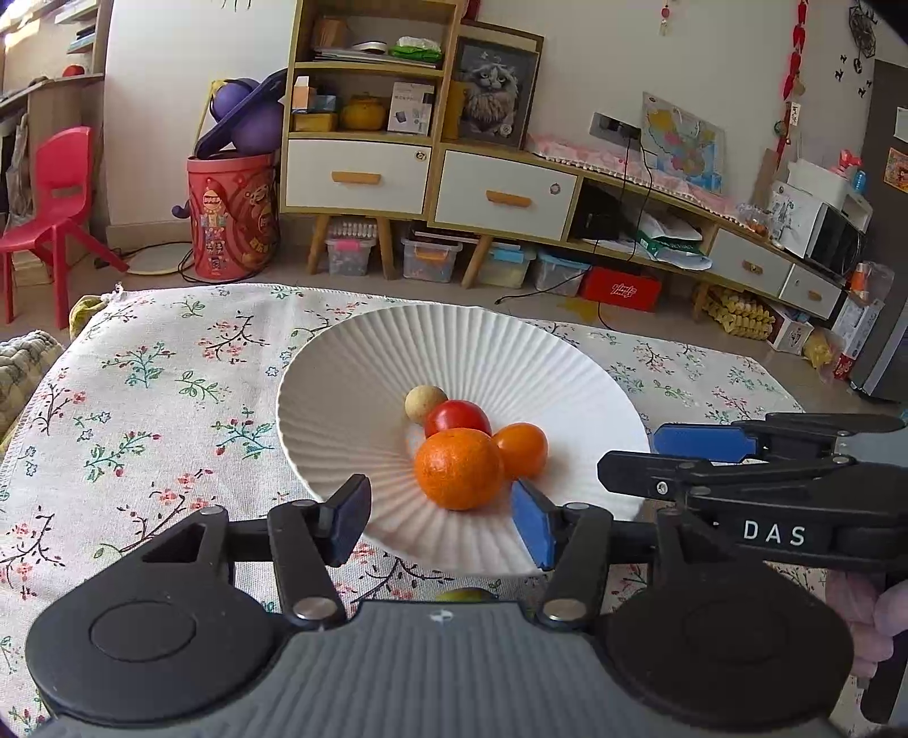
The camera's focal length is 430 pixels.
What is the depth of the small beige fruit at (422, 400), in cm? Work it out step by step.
True size ≈ 2.4 cm
Opposite edges: (407, 416), (437, 387)
Apparent size = sqrt((437 - 407)^2 + (416 - 387)^2) = 42 px
Distance = focal length * true size / apparent size = 430 * 2.4 / 42 = 24.6 cm
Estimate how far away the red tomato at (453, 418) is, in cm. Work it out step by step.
True size ≈ 3.3 cm
Opposite edges: (426, 419), (486, 417)
Apparent size = sqrt((486 - 426)^2 + (419 - 417)^2) = 60 px
Distance = focal length * true size / apparent size = 430 * 3.3 / 60 = 23.6 cm
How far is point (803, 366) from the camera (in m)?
1.342
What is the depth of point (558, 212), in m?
1.040
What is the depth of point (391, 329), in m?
0.286
